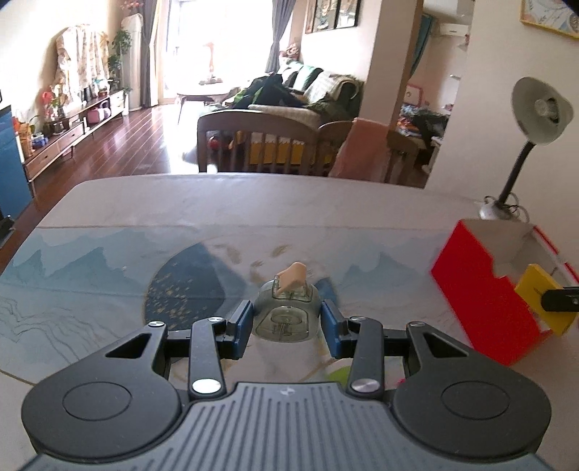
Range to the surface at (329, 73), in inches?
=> Approx. 79.3 inches.
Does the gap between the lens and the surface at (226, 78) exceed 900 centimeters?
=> No.
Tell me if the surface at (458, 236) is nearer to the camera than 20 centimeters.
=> No.
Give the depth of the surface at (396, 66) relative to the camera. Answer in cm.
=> Approx. 165.6 centimeters.
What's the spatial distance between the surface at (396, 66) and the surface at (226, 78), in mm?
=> Approx. 3041 millimeters.
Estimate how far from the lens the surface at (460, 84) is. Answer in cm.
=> Approx. 86.6 centimeters.
